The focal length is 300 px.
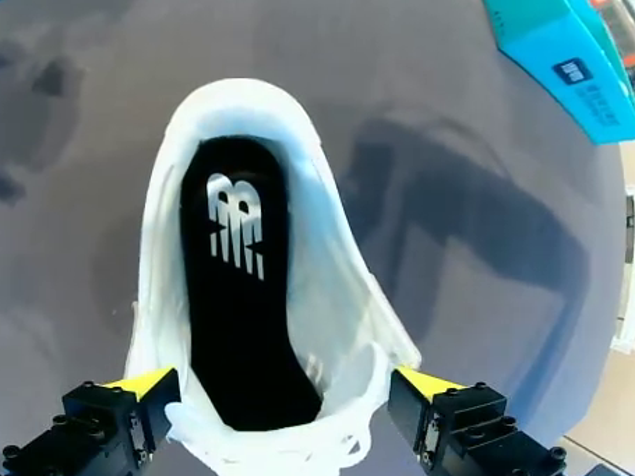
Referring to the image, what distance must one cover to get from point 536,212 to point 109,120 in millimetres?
447

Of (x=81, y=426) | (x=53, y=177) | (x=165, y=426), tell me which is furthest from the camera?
(x=53, y=177)

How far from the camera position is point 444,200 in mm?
245

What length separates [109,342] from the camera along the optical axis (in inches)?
6.60

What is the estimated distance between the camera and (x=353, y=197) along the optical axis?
22.0 centimetres

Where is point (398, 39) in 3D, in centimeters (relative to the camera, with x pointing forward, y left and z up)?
(23.4, -8.4, 19.5)

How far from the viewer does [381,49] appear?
0.748ft

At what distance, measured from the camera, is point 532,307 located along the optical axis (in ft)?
0.966

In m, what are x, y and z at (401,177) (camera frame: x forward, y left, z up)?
(0.232, -0.069, 0.050)

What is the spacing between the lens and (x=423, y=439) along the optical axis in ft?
0.245

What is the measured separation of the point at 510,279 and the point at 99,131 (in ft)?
1.348

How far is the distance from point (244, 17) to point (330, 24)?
74mm

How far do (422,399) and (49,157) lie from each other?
27.7 centimetres

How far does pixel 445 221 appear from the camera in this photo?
24.6 centimetres

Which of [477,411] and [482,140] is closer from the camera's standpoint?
[477,411]

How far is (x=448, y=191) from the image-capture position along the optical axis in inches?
9.70

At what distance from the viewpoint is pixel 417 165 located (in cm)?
23.7

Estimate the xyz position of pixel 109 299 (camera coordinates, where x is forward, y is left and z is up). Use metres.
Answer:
(0.169, 0.148, -0.041)

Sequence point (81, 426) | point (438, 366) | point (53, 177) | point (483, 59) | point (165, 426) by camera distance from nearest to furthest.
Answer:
1. point (81, 426)
2. point (165, 426)
3. point (53, 177)
4. point (438, 366)
5. point (483, 59)

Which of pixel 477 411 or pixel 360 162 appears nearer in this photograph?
pixel 477 411

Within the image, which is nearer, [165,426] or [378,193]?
[165,426]

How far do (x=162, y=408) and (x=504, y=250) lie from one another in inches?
12.76
